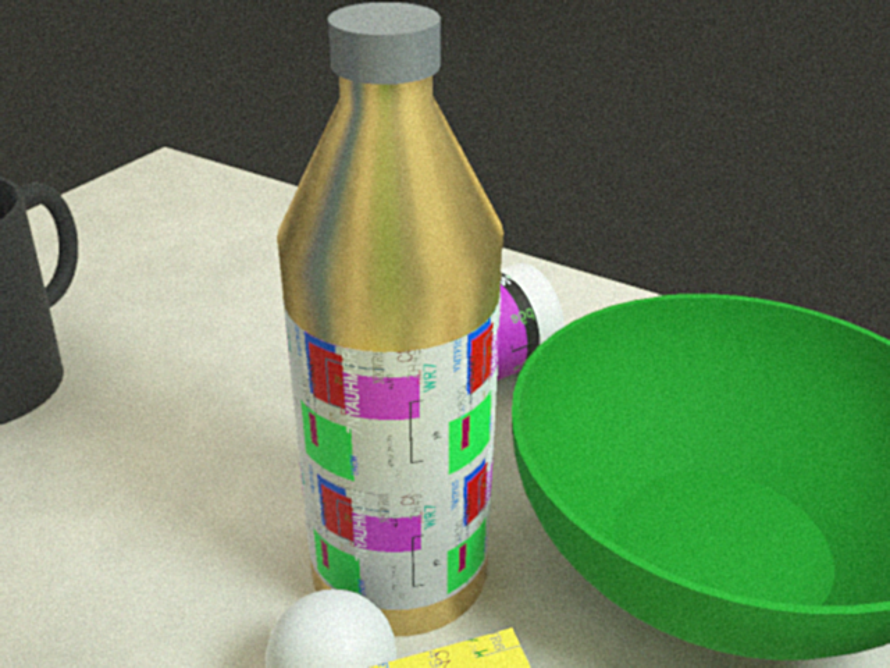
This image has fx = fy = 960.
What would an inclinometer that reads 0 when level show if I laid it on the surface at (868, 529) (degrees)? 41 deg
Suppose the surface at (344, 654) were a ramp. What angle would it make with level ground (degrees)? 38 deg
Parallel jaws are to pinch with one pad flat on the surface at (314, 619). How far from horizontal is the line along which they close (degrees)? 79 deg
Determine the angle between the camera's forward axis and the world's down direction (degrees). 56 deg
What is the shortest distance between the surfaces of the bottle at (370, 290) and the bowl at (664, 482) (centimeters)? 0.7 cm
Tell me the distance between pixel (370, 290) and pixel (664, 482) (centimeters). 20.0 cm
